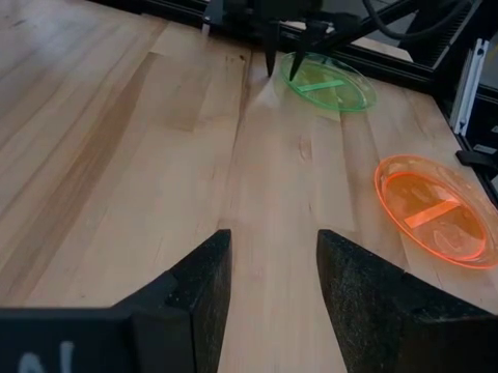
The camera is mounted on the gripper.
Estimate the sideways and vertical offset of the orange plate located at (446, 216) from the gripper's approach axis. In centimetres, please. right by 21.3, down by 10.2
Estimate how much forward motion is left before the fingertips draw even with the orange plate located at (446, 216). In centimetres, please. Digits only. 25.0
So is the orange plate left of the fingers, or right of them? right
